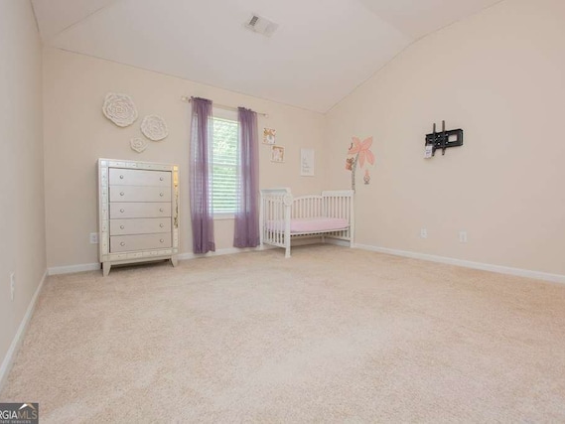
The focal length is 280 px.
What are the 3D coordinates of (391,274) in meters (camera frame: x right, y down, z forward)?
(1.05, 0.60, 2.66)

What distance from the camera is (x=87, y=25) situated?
264 cm

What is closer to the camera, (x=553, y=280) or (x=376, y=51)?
(x=553, y=280)

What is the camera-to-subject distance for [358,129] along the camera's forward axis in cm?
415

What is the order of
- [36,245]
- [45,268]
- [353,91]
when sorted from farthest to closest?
1. [353,91]
2. [45,268]
3. [36,245]

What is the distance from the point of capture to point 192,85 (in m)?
3.49

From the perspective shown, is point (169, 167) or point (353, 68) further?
point (353, 68)

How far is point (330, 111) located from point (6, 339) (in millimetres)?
4508

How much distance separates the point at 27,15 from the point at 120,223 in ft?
5.43

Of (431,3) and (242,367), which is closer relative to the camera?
(242,367)

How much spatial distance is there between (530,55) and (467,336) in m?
2.65

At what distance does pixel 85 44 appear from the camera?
9.14 feet

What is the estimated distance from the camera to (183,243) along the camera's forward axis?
11.3 ft

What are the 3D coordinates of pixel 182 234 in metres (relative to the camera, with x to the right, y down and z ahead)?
(-1.20, 0.28, 3.45)

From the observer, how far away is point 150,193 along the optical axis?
2.86 meters

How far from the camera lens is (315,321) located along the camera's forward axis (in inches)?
64.7

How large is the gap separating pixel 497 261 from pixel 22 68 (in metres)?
4.09

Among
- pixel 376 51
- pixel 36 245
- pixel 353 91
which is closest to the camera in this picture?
pixel 36 245

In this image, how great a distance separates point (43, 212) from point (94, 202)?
1.38ft

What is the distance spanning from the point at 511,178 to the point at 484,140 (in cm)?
47

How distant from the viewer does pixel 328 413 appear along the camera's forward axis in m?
0.91

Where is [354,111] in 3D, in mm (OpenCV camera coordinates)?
(1101, -1512, 4210)

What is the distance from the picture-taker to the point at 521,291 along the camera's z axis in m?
2.12
